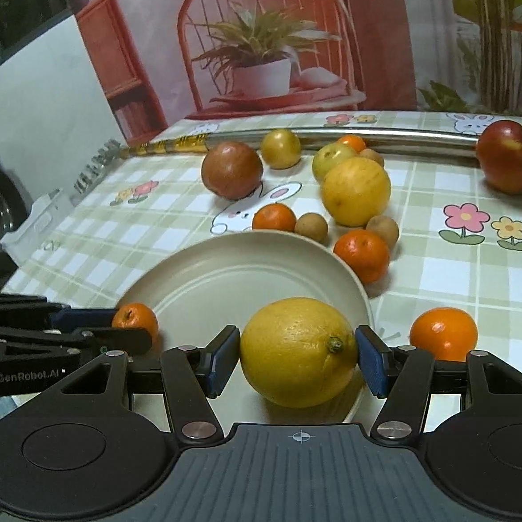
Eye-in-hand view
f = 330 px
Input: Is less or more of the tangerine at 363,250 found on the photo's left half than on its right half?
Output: less
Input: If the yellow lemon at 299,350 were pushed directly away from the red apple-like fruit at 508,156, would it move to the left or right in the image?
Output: left
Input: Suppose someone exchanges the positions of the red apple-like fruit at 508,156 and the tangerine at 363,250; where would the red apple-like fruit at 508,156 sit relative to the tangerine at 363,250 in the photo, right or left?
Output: left
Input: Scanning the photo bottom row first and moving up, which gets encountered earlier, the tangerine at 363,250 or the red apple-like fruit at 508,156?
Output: the tangerine
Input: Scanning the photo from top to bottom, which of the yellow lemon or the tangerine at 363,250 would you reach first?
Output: the tangerine
